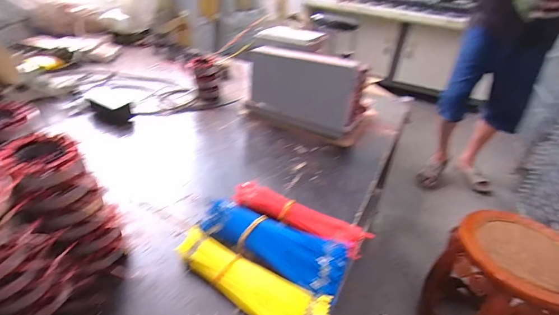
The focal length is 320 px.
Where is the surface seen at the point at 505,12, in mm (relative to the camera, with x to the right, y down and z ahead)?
(870, -559, 1224)

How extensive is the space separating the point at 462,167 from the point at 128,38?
1.804 m

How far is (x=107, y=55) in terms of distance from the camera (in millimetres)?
1231

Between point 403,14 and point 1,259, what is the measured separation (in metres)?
2.448

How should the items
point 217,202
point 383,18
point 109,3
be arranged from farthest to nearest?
point 383,18
point 109,3
point 217,202

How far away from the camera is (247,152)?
78.9cm

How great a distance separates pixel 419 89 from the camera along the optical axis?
2380 mm

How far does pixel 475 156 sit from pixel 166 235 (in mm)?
1674

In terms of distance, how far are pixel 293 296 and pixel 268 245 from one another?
89mm

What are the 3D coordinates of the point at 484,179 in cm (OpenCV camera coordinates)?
(113.1, 11.9, 175.3)

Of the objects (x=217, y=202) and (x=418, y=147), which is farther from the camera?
(x=418, y=147)

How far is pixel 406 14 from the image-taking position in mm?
2206

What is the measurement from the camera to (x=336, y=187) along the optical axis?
665 mm

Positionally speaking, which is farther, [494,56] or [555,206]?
[494,56]

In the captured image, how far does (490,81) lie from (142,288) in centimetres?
155.5

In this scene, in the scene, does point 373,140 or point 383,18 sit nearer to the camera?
point 373,140

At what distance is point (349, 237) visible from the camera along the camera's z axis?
0.531 m

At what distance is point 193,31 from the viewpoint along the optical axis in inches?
75.19

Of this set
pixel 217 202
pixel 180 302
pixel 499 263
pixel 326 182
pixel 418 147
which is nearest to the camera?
pixel 180 302

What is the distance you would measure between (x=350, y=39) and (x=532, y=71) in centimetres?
101.4

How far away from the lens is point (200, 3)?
6.481 feet

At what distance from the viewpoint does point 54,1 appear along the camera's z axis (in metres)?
1.307

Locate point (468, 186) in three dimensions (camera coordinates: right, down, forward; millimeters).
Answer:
(1040, 159, 1750)
